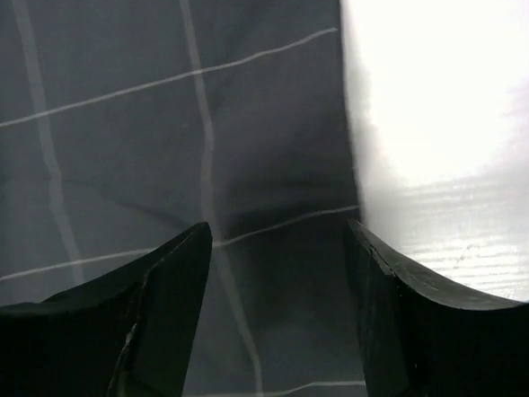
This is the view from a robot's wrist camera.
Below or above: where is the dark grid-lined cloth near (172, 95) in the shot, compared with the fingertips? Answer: above
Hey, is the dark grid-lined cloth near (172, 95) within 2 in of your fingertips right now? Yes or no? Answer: no
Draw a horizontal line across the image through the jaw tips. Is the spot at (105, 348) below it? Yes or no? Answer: yes
